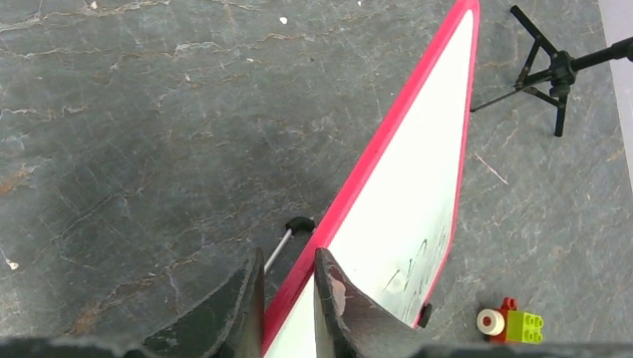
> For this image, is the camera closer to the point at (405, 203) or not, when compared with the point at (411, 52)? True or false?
true
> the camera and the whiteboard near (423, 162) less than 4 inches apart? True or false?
false
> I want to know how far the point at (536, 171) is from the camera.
23.2 inches
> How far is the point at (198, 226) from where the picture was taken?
12.8 inches
